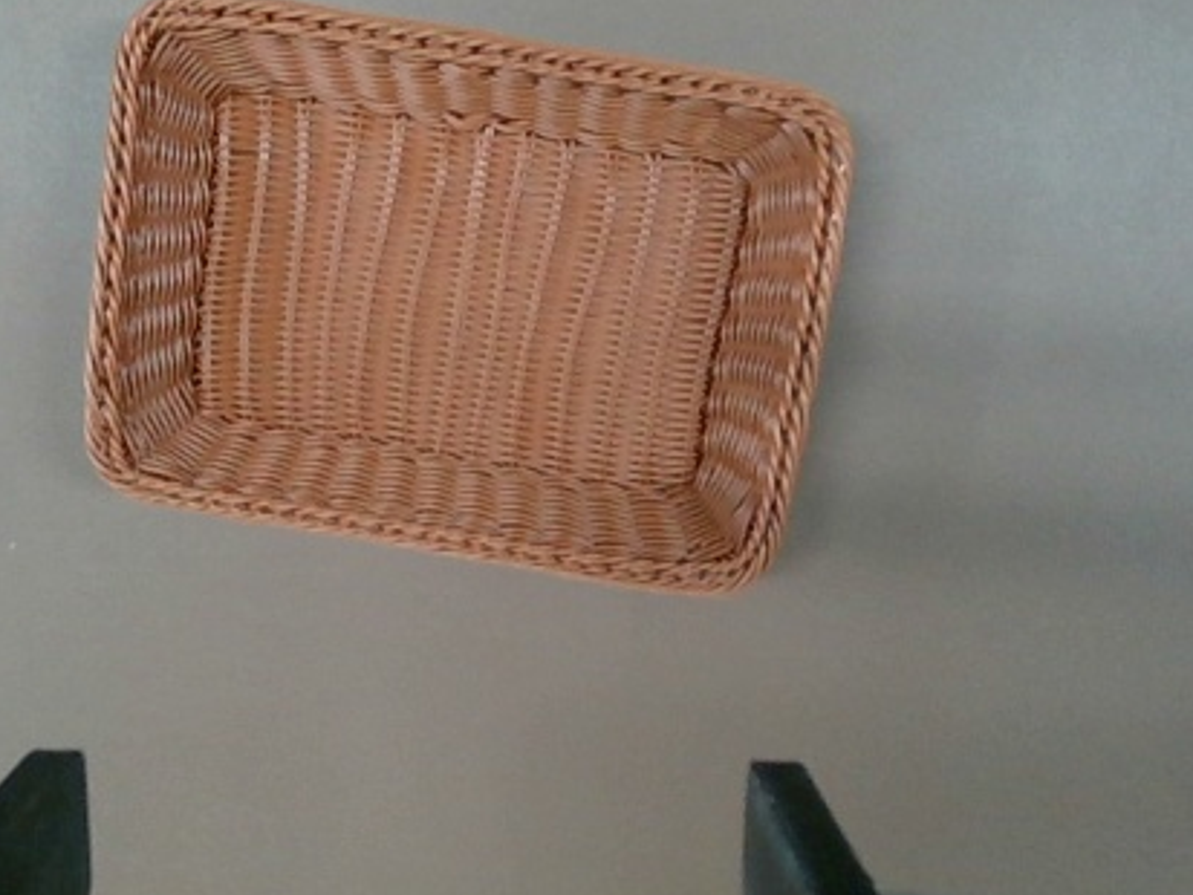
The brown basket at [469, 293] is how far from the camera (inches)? About 23.0 inches from the camera.
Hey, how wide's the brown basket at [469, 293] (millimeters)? It's about 244 millimeters across.
